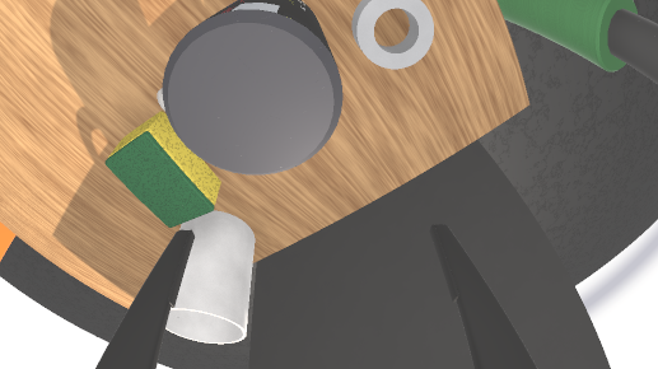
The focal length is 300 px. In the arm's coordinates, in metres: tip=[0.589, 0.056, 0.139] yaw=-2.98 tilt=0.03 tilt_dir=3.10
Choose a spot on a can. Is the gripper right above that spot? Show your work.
Can: at (255, 85)
Spot straight below the gripper: (302, 82)
Error right in the picture: about -0.019 m
Error up in the picture: about 0.044 m
Picture right, in the arm's axes = (cos(yaw), sin(yaw)) = (cos(-2.98), sin(-2.98)) = (-0.987, -0.161)
Picture up, in the arm's axes = (-sin(yaw), cos(yaw)) = (0.161, -0.987)
Move = error right * picture right + error up * picture up = -0.019 * (-0.987, -0.161) + 0.044 * (0.161, -0.987) = (0.026, -0.040) m
Target = tip + move = (0.589, 0.056) + (0.026, -0.040) = (0.615, 0.016) m
Length of the move = sqrt(0.026^2 + (-0.040)^2) = 0.048 m
Lined up (within 0.02 m)? 0.048 >= 0.02, so no
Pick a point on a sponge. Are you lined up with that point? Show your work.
Sponge: at (164, 172)
Spot straight below the gripper: (302, 82)
Error right in the picture: about -0.111 m
Error up in the picture: about -0.050 m
Picture right, in the arm's axes = (cos(yaw), sin(yaw)) = (cos(-2.98), sin(-2.98)) = (-0.987, -0.161)
Picture up, in the arm's axes = (-sin(yaw), cos(yaw)) = (0.161, -0.987)
Move = error right * picture right + error up * picture up = -0.111 * (-0.987, -0.161) + (-0.050) * (0.161, -0.987) = (0.102, 0.067) m
Target = tip + move = (0.589, 0.056) + (0.102, 0.067) = (0.691, 0.123) m
Length of the move = sqrt(0.102^2 + 0.067^2) = 0.122 m
Lined up (within 0.02 m)? 0.122 >= 0.02, so no
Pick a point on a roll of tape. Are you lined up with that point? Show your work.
Roll of tape: at (413, 38)
Spot straight below the gripper: (302, 82)
Error right in the picture: about 0.078 m
Error up in the picture: about 0.039 m
Picture right, in the arm's axes = (cos(yaw), sin(yaw)) = (cos(-2.98), sin(-2.98)) = (-0.987, -0.161)
Picture up, in the arm's axes = (-sin(yaw), cos(yaw)) = (0.161, -0.987)
Move = error right * picture right + error up * picture up = 0.078 * (-0.987, -0.161) + 0.039 * (0.161, -0.987) = (-0.071, -0.051) m
Target = tip + move = (0.589, 0.056) + (-0.071, -0.051) = (0.518, 0.005) m
Length of the move = sqrt((-0.071)^2 + (-0.051)^2) = 0.087 m
Lined up (within 0.02 m)? 0.087 >= 0.02, so no
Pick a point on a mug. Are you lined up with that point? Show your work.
Mug: at (215, 281)
Spot straight below the gripper: (302, 82)
Error right in the picture: about -0.082 m
Error up in the picture: about -0.139 m
Picture right, in the arm's axes = (cos(yaw), sin(yaw)) = (cos(-2.98), sin(-2.98)) = (-0.987, -0.161)
Picture up, in the arm's axes = (-sin(yaw), cos(yaw)) = (0.161, -0.987)
Move = error right * picture right + error up * picture up = -0.082 * (-0.987, -0.161) + (-0.139) * (0.161, -0.987) = (0.059, 0.150) m
Target = tip + move = (0.589, 0.056) + (0.059, 0.150) = (0.648, 0.206) m
Length of the move = sqrt(0.059^2 + 0.150^2) = 0.161 m
Lined up (within 0.02 m)? 0.161 >= 0.02, so no
